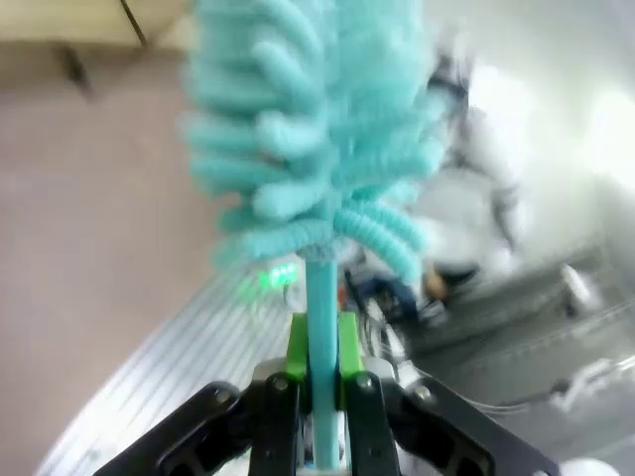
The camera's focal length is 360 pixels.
Tell me how far into the scene the turquoise duster at (317, 150) sits, measured from the camera. Tell me briefly.
From where the picture was taken, the turquoise duster at (317, 150) is about 9.2 cm away.

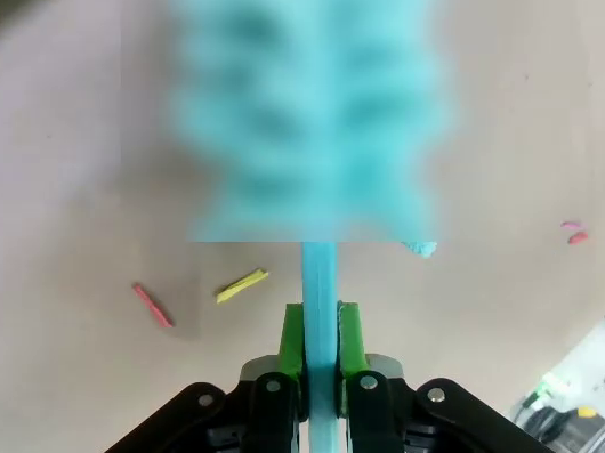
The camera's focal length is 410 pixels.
Tell me how far into the scene the teal handle at (316, 288) sits, measured from the camera. Tell me briefly.
From where the picture was taken, the teal handle at (316, 288) is about 11.2 cm away.

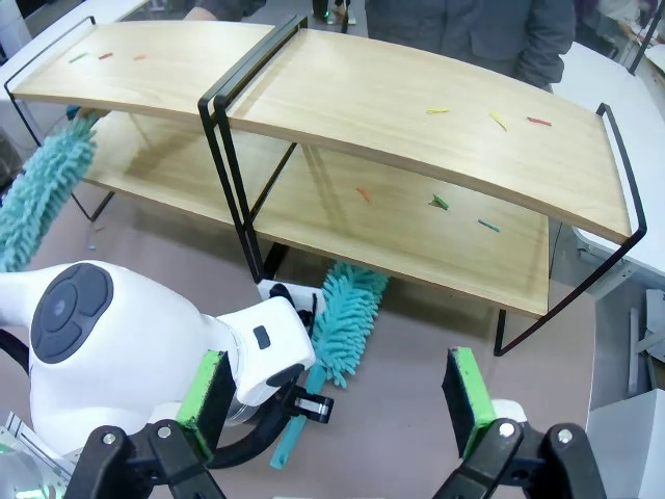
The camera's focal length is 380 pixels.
Tell me how far into the scene the teal duster at (347, 313) sits, measured from the camera. Tell me briefly.
From where the picture was taken, the teal duster at (347, 313) is about 51.3 cm away.

